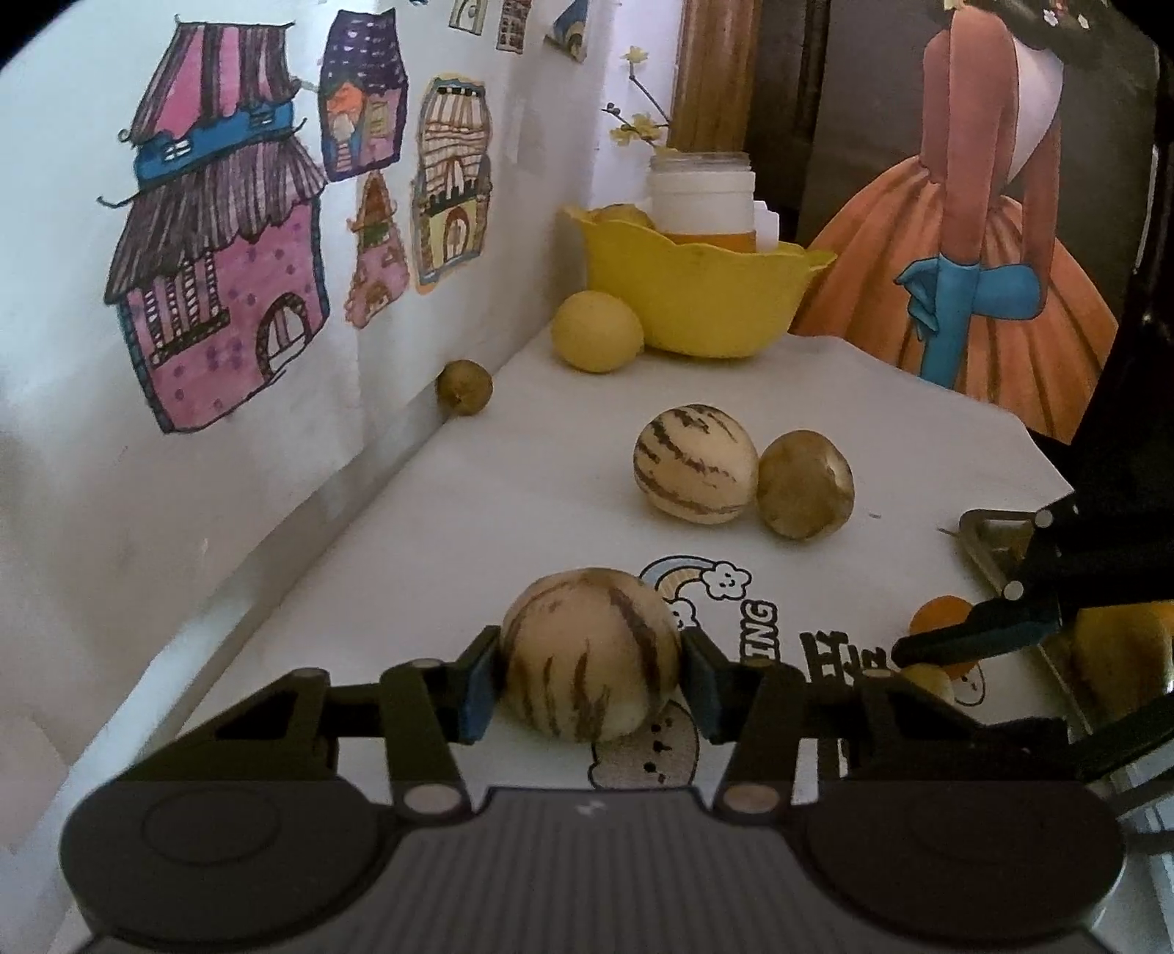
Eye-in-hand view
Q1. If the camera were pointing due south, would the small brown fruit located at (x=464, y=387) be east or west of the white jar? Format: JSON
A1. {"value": "east"}

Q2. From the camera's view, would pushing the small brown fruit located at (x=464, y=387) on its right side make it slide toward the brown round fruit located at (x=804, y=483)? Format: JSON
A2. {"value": "no"}

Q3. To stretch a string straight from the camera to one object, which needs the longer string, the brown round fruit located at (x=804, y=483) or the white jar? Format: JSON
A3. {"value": "the white jar"}

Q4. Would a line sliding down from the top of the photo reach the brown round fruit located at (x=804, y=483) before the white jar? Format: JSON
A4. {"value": "no"}

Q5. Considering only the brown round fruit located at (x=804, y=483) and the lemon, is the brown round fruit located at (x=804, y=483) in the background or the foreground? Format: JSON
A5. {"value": "the foreground"}

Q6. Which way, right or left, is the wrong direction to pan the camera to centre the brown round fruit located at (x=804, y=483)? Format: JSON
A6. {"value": "left"}

